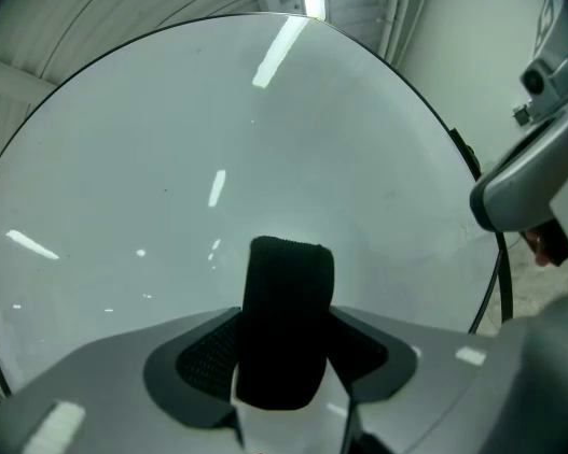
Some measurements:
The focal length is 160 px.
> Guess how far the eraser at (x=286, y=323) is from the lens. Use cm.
9.2cm
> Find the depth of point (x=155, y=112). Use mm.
148mm
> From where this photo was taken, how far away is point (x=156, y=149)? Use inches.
5.6in
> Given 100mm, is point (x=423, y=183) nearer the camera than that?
no
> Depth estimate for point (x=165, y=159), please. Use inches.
5.6in
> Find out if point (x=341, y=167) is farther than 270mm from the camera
no
